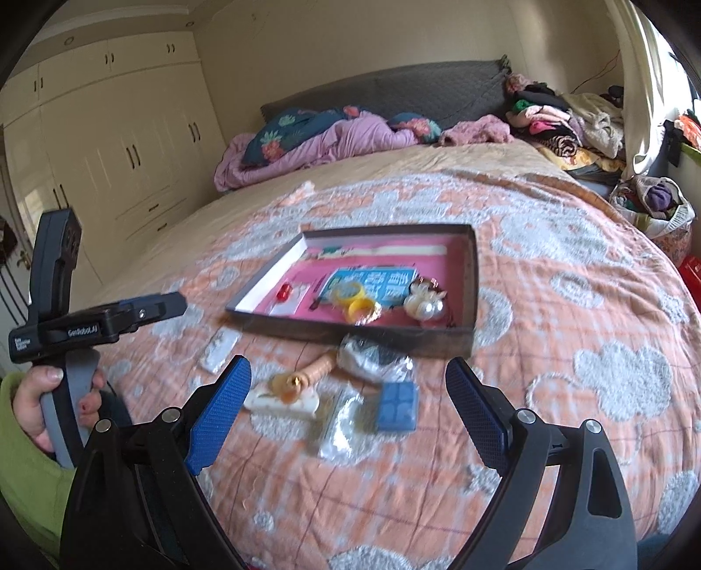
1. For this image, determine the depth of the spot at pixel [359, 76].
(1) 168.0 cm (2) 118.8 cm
(1)
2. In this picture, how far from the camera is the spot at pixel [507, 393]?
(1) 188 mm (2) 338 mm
(1)
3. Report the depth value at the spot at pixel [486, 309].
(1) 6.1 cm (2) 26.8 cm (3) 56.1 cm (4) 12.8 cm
(2)
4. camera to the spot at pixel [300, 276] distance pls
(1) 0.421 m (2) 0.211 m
(1)
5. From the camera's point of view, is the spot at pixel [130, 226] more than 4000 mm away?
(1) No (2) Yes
(1)
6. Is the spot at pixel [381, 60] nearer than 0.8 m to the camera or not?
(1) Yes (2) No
(2)
